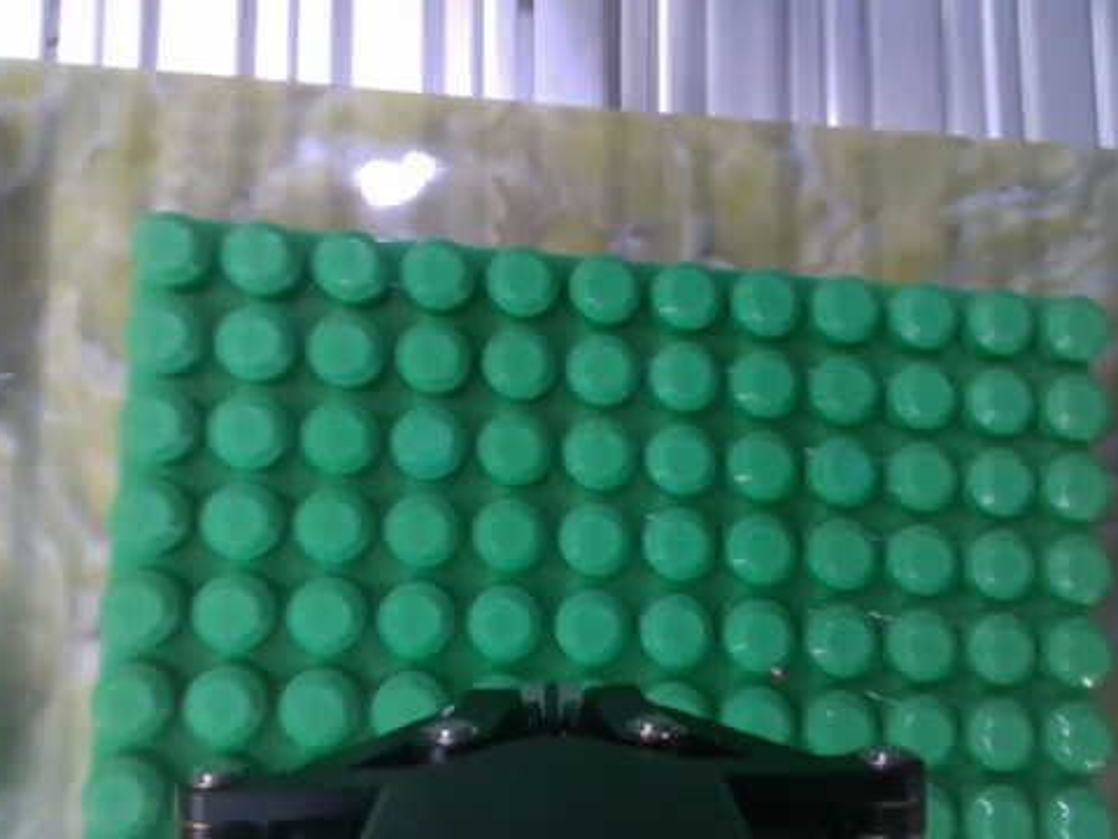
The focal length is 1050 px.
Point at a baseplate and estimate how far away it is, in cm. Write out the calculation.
Location: (723, 488)
Edge pixels: (110, 525), (1088, 525)
Size in pixels = 1088 − 110 = 978 px
Physical size ≈ 37.0 cm
Depth = focal length × physical size / size in pixels = 1050 × 37.0 / 978 = 39.7 cm
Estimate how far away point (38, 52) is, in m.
0.44
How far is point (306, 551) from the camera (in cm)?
37.4
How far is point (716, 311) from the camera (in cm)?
40.4
